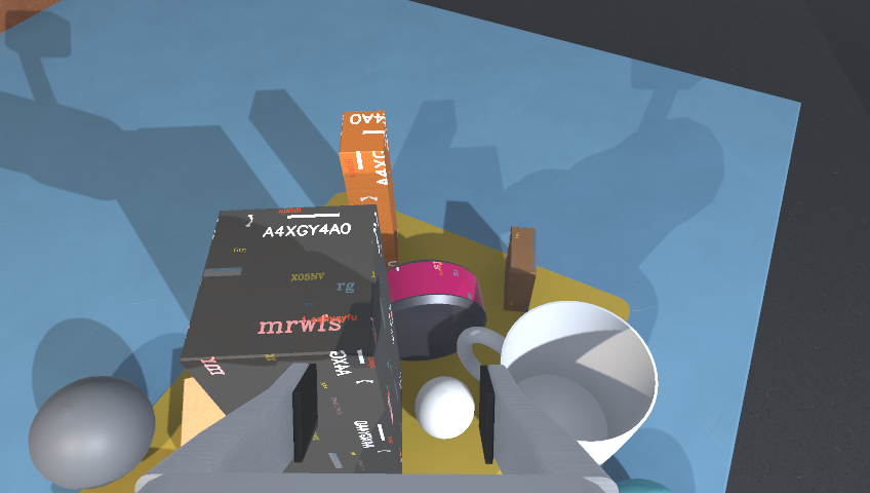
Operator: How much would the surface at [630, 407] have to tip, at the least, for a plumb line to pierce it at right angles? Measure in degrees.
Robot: 87
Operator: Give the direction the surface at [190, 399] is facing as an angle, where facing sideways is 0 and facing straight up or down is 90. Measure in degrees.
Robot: 90
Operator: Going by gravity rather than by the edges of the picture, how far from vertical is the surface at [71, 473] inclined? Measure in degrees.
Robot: 25
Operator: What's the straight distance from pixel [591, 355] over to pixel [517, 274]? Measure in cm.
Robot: 7
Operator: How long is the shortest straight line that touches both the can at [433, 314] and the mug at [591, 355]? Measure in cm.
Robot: 1
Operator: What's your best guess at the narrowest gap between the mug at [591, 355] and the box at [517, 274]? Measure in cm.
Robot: 5
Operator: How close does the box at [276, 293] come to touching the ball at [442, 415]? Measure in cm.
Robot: 1
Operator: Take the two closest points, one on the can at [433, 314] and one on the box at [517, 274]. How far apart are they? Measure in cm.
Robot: 2
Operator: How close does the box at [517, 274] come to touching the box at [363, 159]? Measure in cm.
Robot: 9
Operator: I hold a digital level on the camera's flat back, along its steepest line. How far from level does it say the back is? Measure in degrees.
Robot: 38
